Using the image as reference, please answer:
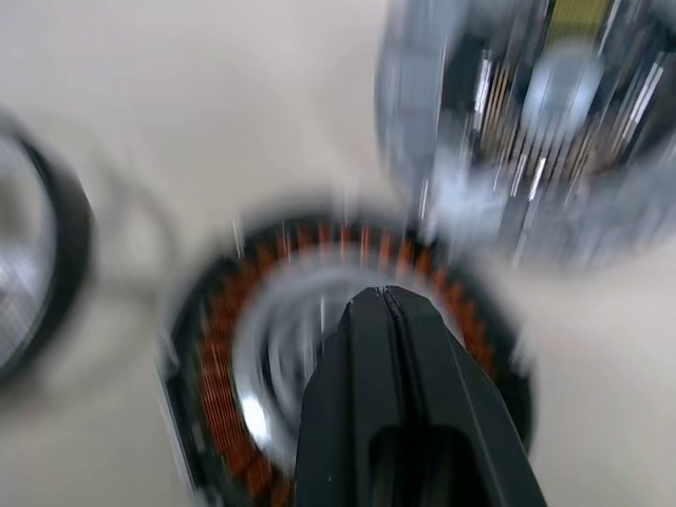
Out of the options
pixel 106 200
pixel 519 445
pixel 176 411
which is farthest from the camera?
pixel 106 200

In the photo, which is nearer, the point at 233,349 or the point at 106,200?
the point at 233,349

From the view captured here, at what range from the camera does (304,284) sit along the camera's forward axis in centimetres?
11.3

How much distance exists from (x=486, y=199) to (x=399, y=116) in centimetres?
3.3

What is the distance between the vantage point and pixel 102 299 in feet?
0.41

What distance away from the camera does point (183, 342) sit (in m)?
0.10

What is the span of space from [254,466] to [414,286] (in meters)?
0.06

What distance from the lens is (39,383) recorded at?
0.11 m

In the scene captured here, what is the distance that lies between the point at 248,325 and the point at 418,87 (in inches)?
2.98

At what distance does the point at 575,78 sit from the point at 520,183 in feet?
0.09

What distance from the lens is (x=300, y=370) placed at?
0.335ft

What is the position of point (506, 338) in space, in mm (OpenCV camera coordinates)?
(46, 23, 111)

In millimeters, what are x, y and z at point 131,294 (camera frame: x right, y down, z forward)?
(-61, 12, 127)

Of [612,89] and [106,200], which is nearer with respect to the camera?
[612,89]

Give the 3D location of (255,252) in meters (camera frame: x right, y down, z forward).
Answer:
(-0.021, 0.000, 0.114)

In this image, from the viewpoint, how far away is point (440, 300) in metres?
0.12

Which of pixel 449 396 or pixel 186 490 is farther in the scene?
pixel 186 490

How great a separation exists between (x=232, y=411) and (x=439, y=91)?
95 mm

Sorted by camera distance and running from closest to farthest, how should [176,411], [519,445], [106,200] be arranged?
[519,445]
[176,411]
[106,200]

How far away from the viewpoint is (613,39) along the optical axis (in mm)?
97

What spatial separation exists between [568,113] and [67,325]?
14.8cm

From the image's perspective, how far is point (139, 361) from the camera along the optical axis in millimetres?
118

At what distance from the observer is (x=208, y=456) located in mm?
90
